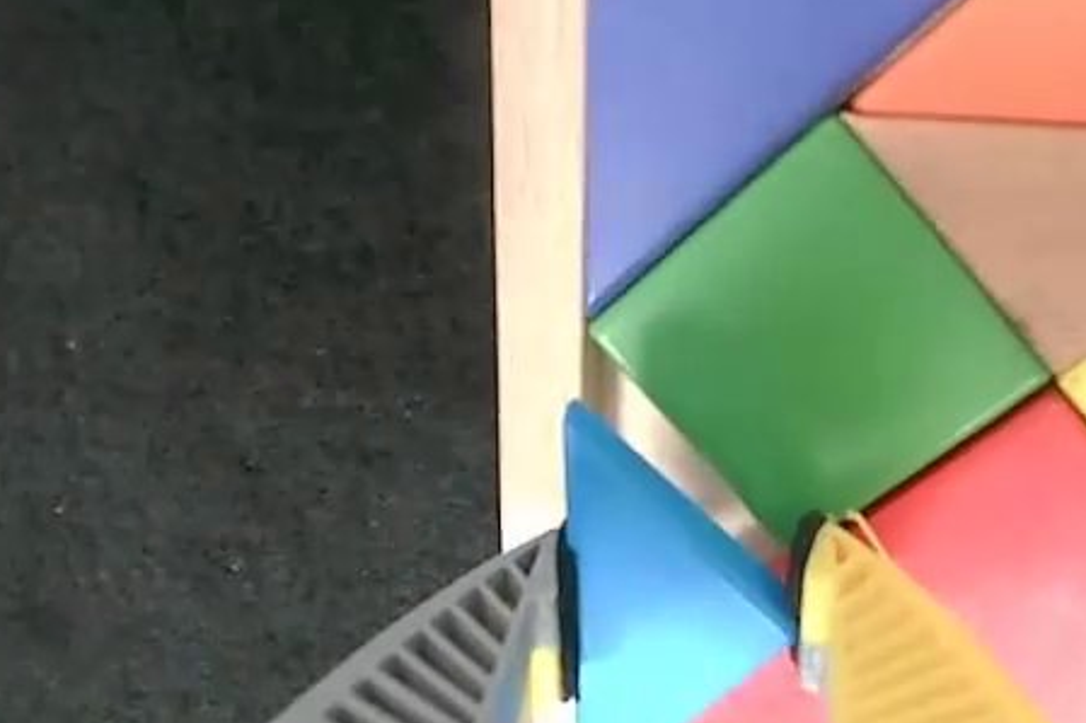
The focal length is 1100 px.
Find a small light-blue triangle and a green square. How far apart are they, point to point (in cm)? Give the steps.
Small light-blue triangle: at (654, 608), depth ≈ 11.5 cm
Green square: at (825, 330), depth ≈ 11.8 cm
Gap across the image ≈ 3.5 cm
Depth gap = 11.8 − 11.5 = 0.3 cm
Straight-line distance = √(gap across the image² + depth gap²) = √(3.5² + 0.3²) = 3.5 cm
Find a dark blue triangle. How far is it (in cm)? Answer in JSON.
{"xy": [787, 6], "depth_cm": 10.9}
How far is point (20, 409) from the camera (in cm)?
14.7
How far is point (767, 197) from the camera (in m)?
0.114
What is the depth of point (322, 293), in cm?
13.3
